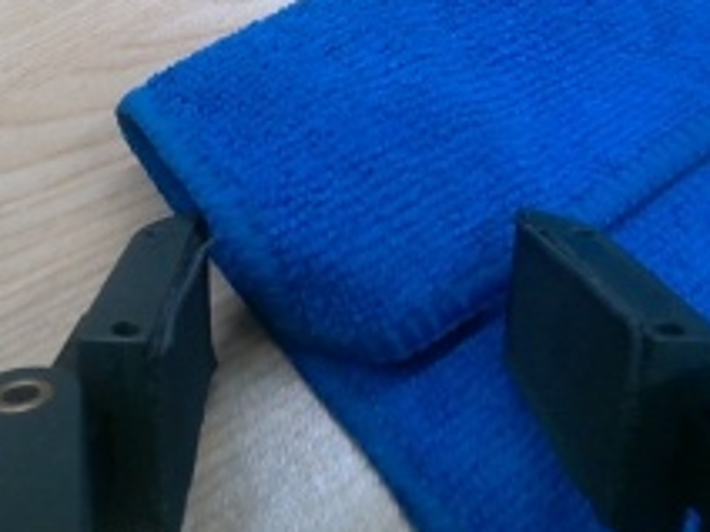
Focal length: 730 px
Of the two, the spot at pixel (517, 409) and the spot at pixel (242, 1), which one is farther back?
the spot at pixel (242, 1)
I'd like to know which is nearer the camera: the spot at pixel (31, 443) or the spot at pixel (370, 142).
the spot at pixel (31, 443)
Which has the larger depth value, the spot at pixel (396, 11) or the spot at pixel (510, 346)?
the spot at pixel (396, 11)
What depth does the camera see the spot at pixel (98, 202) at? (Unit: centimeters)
12.4 cm
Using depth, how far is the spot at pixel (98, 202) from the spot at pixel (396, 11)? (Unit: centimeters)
6.1 cm
